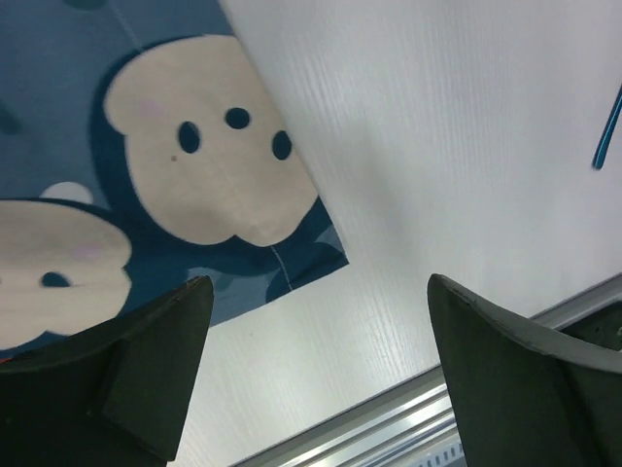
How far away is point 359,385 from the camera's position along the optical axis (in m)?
0.35

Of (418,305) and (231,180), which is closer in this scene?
(231,180)

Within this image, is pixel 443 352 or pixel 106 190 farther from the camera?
pixel 106 190

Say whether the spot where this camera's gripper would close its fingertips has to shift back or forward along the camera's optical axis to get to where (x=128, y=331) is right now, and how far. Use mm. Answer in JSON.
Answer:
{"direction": "back", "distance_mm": 59}

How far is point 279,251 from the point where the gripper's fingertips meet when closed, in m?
0.13

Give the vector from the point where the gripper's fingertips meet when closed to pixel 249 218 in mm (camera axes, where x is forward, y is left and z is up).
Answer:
(108, 46, 30)

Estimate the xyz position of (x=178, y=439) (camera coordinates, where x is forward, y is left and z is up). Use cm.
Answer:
(11.5, 4.2, -6.2)

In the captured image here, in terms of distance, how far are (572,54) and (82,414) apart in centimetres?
36.7

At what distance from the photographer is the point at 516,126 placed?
29.6 centimetres

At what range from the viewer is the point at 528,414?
77 mm

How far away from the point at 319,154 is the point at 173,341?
17.4cm

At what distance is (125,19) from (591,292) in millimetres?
484

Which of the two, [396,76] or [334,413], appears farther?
[334,413]

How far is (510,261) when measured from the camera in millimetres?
350

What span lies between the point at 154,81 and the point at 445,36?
18.7 centimetres

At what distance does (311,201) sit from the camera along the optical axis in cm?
26.7

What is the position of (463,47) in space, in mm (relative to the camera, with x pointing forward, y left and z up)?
(257, -100, 128)

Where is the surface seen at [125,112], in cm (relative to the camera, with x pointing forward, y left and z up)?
(21.1, 10.6, 6.8)

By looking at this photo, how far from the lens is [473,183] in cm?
30.3

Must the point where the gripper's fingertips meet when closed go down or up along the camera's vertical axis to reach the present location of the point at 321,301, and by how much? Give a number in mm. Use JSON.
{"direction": "down", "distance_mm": 34}

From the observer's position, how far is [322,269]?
290 mm

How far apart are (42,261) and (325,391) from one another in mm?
244

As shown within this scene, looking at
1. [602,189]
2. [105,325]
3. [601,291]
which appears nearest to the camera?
[105,325]

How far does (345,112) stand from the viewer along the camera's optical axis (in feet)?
0.82

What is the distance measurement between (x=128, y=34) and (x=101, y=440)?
19.9 cm

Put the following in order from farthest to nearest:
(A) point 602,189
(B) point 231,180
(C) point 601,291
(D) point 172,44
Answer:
(C) point 601,291
(A) point 602,189
(B) point 231,180
(D) point 172,44

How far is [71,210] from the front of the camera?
22.1 centimetres
